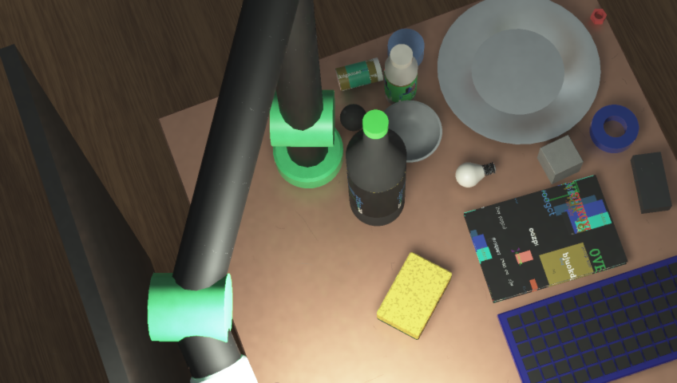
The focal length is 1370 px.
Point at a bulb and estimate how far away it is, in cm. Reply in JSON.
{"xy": [473, 173], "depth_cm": 184.7}
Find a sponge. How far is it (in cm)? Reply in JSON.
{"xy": [413, 295], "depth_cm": 179.9}
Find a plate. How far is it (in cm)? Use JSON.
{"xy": [519, 69], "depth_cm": 192.2}
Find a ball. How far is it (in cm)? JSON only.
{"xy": [352, 116], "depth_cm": 187.3}
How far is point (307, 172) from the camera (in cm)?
185.3
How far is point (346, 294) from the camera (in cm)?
183.5
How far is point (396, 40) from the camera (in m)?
1.912
